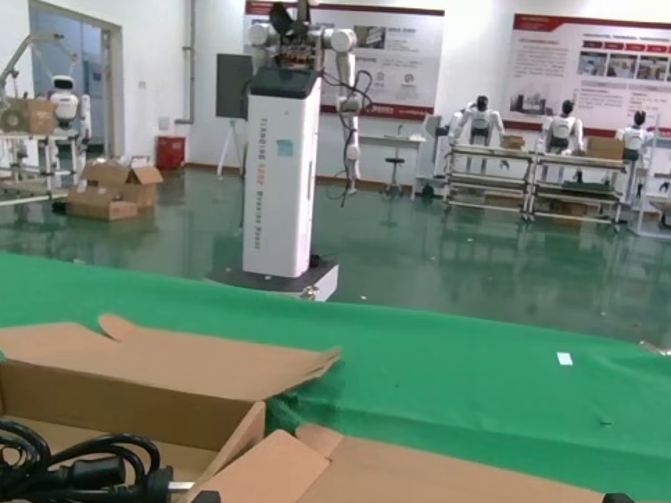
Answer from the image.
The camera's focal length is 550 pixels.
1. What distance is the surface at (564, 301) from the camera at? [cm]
335.7 cm
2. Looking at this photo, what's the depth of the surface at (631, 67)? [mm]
5775 mm
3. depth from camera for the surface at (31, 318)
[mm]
717 mm
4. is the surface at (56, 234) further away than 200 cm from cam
Yep
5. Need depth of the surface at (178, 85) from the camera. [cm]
700.7 cm
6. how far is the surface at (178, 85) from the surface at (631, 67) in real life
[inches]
209.2 in
